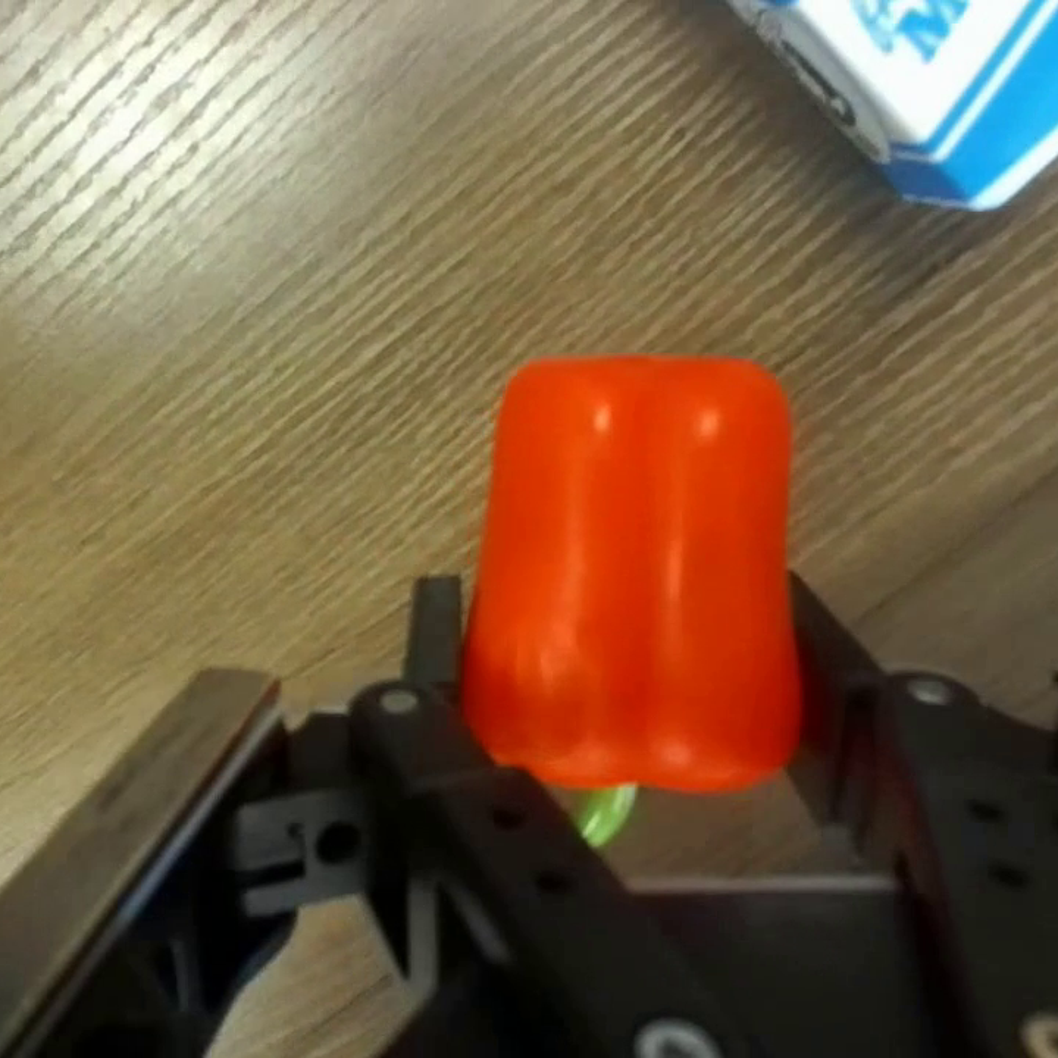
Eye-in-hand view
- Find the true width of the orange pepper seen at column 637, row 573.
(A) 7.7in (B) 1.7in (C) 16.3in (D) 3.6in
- (B)
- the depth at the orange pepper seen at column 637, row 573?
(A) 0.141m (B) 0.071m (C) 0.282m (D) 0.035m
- (A)
